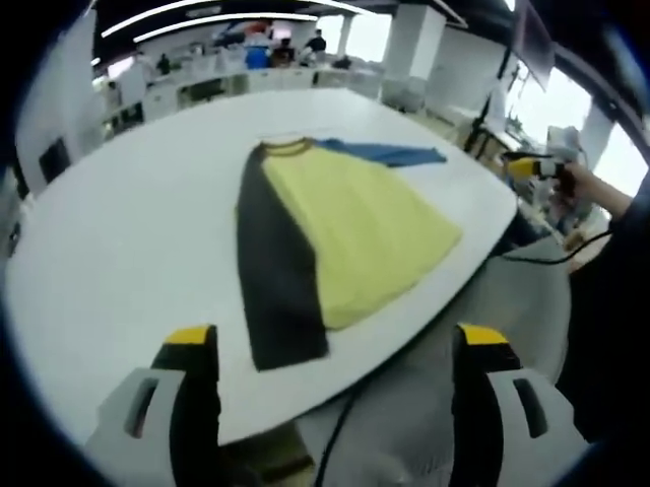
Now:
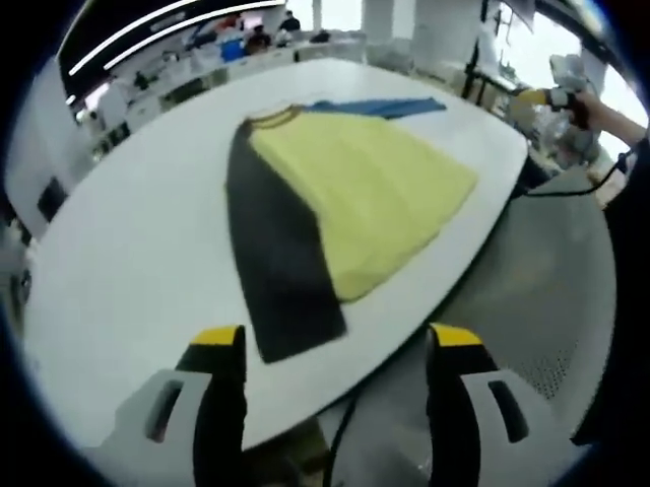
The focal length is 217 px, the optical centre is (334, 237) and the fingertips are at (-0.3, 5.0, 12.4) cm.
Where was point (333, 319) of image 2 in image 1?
[319, 342]
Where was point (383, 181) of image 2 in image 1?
[377, 228]
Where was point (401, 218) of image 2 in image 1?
[387, 265]
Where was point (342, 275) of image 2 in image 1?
[331, 307]
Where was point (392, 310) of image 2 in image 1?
[368, 342]
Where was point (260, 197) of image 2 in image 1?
[266, 223]
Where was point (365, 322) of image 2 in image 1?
[345, 347]
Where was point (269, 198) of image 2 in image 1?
[273, 225]
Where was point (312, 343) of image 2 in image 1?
[299, 359]
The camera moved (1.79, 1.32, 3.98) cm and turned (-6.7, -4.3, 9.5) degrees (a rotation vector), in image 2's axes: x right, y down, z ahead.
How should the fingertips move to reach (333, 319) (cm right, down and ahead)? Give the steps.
Same point in image 1: (319, 342)
Lens distortion: small
With the camera's turn undone = (319, 342) rotated by (6.7, 4.3, -9.5) degrees = (350, 312)
Shift in x = 350 − 333 = 17 px
Pixels from centre = 350 − 334 = 16 px
Depth = (focal length × move right − pixels from centre × move ahead) / shift = (217 × 1.79 − 16 × 3.98) / 17 = (388.43 − 63.68) / 17 = 324.75 / 17 = 19.1 cm
Right of the camera ≈ -0.1 cm
Down from the camera ≈ 7.6 cm
From the fingertips = (right, down, depth) − fingertips = (-0.1, 7.6, 19.1) − (-0.3, 5.0, 12.4) = (0.2, 2.6, 6.7) cm
Is that point where the fingertips would close? no
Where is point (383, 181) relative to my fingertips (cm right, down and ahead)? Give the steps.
Same point in image 1: (377, 228)
Lens distortion: too large to triangulate
Estimated depth ≈ 29.7 cm
Right of the camera ≈ 7.1 cm
Down from the camera ≈ -8.1 cm
From the fingertips = (right, down, depth) − fingertips = (7.1, -8.1, 29.7) − (-0.3, 5.0, 12.4) = (7.4, -13.1, 17.3) cm
Is that point where the fingertips would close? no
